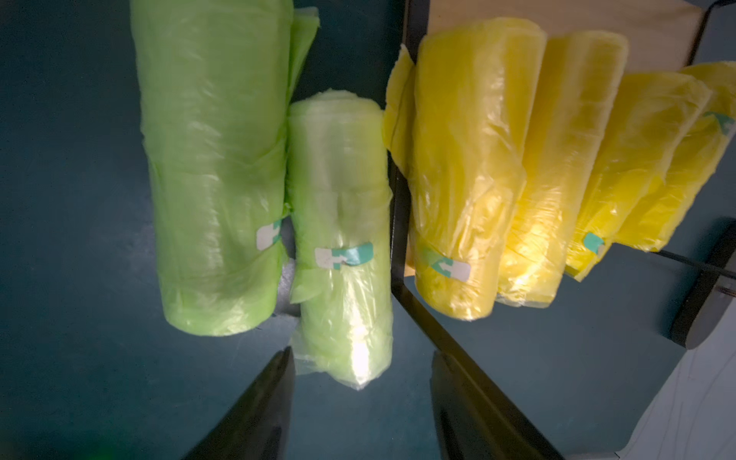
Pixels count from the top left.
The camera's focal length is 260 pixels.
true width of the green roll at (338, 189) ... 4.5 cm
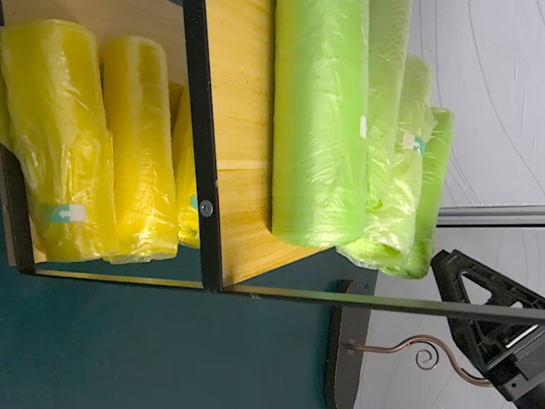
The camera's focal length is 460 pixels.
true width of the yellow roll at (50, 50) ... 5.3 cm
